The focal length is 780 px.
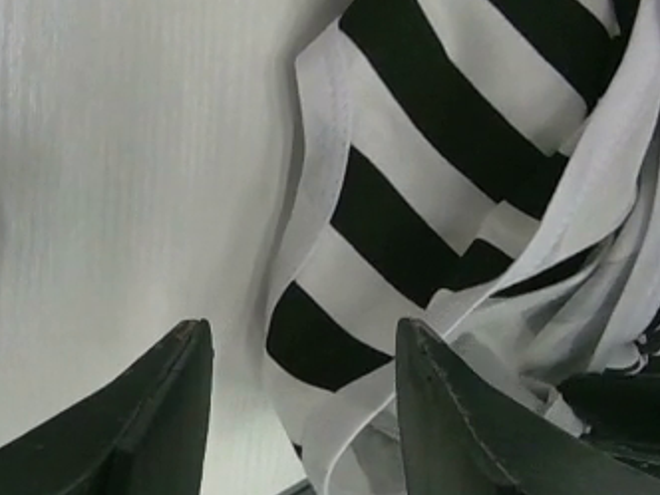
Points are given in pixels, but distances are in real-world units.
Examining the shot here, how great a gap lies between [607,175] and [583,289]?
4.4cm

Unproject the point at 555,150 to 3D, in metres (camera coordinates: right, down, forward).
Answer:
(0.062, -0.027, 0.217)

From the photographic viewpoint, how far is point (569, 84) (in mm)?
213

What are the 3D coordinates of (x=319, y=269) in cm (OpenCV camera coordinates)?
(-0.3, 0.6, 22.1)

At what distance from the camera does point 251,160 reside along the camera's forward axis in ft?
0.68

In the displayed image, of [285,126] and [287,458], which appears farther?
[287,458]

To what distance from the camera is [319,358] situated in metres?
0.22

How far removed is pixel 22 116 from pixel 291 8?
0.08 m

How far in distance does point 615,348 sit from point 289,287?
11.6 cm

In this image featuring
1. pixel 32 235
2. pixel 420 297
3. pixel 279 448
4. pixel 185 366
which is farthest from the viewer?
pixel 279 448

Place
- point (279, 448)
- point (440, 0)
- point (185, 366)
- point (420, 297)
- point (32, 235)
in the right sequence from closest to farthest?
point (185, 366)
point (32, 235)
point (440, 0)
point (420, 297)
point (279, 448)

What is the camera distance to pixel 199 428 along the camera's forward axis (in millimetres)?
123

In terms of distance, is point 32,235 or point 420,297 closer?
point 32,235

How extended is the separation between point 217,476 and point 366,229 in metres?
0.09

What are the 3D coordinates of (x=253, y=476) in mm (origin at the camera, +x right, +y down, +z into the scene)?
(-25, 75, 256)

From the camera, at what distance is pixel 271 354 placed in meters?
0.22

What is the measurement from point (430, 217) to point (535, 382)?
0.257ft

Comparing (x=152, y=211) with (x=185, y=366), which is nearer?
(x=185, y=366)

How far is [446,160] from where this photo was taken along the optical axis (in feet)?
0.73

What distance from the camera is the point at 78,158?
0.16 m

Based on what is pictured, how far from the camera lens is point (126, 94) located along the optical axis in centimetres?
16.9

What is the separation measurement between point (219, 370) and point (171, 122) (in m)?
0.08

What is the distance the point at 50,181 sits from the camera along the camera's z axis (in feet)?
0.53
